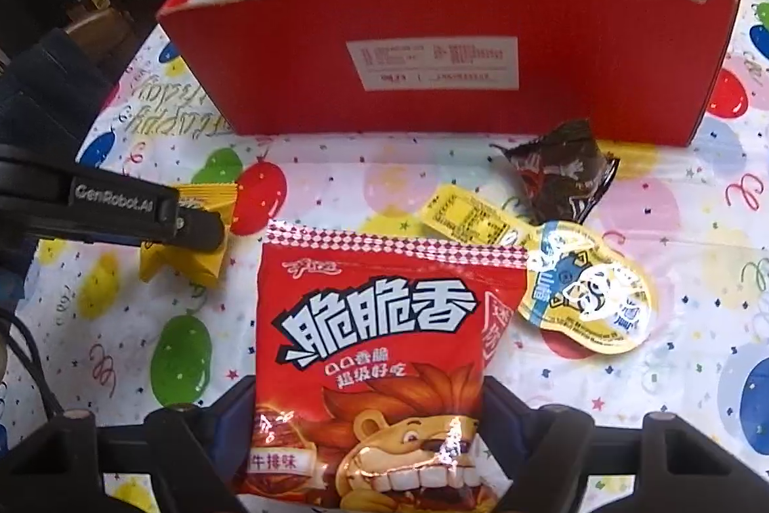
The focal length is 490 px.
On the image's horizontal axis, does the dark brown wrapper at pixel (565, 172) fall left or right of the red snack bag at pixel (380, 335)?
right
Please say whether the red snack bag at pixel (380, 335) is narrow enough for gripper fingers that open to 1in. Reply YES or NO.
NO
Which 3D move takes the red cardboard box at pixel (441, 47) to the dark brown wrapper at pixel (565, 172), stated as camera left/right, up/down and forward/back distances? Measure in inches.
right by 2.1in; down by 2.3in; back by 0.2in
